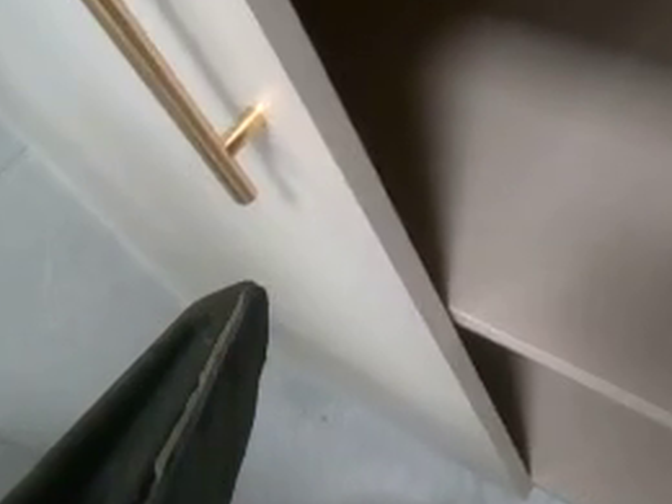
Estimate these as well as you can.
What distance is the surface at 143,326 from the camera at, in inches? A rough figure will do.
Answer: Around 37 inches.
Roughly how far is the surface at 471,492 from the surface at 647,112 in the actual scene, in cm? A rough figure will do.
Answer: Roughly 47 centimeters.
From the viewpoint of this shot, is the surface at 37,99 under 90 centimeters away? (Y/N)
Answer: Y
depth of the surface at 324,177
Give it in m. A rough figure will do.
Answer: Roughly 0.40 meters.
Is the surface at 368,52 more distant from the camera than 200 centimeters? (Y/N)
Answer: N
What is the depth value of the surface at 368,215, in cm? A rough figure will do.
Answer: 41 centimeters or so.
